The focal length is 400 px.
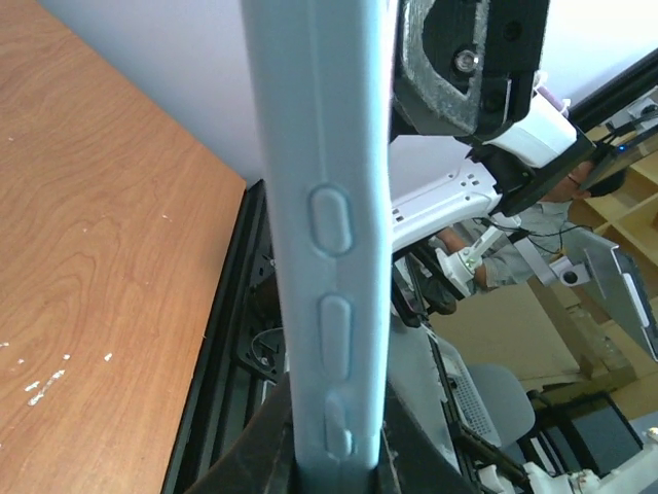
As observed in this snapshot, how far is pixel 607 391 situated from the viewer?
310.2 cm

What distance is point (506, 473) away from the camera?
2.516 feet

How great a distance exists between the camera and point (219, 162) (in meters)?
0.679

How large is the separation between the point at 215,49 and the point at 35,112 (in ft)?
0.950

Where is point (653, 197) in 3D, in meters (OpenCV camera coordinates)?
(2.876, -0.448, 3.491)

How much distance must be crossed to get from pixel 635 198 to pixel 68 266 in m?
4.470

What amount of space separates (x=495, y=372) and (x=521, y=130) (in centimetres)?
127.4

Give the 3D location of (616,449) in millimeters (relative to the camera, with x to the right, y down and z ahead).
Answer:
(1852, 1280, 2537)

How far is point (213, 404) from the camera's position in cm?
37.7

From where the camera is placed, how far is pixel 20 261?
31.9 centimetres

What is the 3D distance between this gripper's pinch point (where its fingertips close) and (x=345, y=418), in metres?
0.039

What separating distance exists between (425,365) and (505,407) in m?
0.694

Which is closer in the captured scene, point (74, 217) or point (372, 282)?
point (372, 282)

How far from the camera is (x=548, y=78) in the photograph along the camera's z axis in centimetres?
67.0

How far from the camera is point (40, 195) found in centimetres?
36.9

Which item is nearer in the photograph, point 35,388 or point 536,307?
point 35,388

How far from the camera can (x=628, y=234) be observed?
3526mm

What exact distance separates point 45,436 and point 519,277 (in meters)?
1.387

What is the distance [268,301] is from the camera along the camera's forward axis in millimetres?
487

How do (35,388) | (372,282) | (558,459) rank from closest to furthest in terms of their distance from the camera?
(372,282), (35,388), (558,459)

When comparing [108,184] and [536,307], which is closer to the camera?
[108,184]

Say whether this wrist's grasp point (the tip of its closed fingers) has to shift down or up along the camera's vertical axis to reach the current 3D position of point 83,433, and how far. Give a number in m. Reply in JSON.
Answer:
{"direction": "down", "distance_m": 0.097}

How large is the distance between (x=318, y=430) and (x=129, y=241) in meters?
0.418

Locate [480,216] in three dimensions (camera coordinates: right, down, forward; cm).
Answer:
(18.4, -3.7, 47.6)

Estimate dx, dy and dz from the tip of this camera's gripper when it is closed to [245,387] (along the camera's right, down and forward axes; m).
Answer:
(-0.086, 0.111, 0.327)

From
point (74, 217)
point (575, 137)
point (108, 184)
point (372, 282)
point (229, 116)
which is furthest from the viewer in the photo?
point (229, 116)

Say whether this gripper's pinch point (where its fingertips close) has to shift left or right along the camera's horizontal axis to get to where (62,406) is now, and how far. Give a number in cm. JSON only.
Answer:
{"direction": "left", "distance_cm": 18.9}
